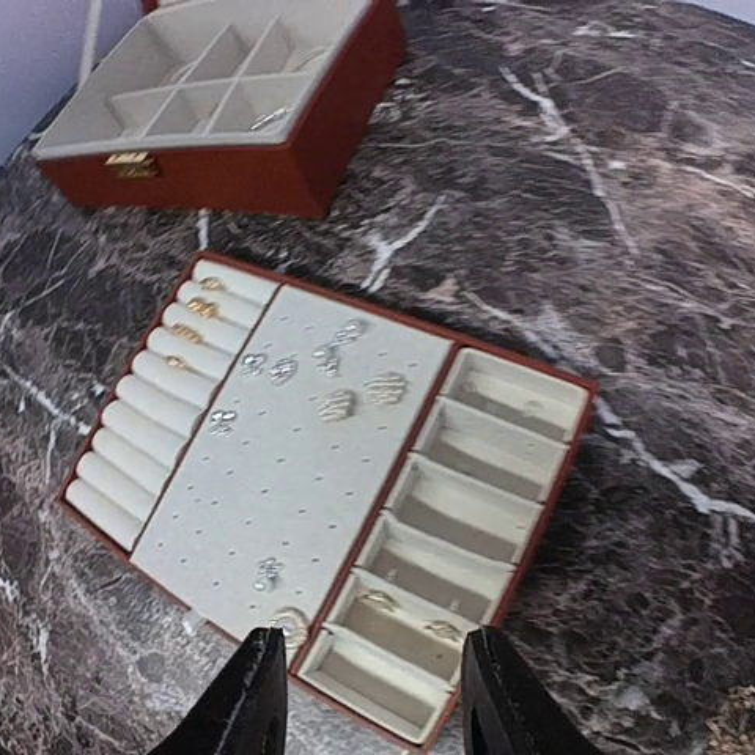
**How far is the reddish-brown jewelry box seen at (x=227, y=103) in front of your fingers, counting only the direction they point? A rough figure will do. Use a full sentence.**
The axial distance from the jaws to the reddish-brown jewelry box seen at (x=227, y=103) is 29 cm.

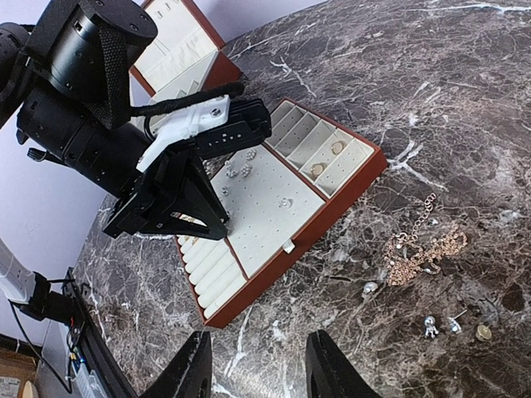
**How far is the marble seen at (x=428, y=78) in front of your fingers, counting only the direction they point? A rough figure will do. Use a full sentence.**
The axial distance from the jaws to the marble seen at (x=428, y=78) is 19 cm.

